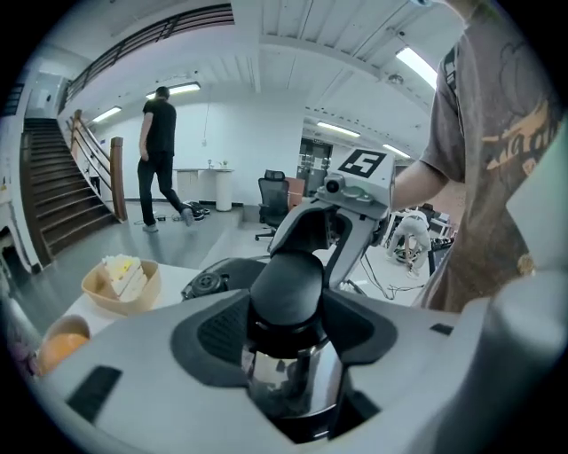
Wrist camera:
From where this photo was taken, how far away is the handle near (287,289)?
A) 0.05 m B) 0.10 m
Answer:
B) 0.10 m
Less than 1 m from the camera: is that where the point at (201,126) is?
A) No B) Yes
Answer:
A) No
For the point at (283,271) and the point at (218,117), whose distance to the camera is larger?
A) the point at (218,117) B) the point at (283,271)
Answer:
A) the point at (218,117)
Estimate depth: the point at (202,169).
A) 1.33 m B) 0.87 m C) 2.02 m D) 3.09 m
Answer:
C) 2.02 m
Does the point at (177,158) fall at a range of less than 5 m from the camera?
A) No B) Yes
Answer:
B) Yes
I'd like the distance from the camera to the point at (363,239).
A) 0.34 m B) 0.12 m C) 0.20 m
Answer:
B) 0.12 m
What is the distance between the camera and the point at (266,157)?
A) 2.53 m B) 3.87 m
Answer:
A) 2.53 m
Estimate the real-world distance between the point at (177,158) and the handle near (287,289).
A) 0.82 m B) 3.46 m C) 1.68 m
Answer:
B) 3.46 m
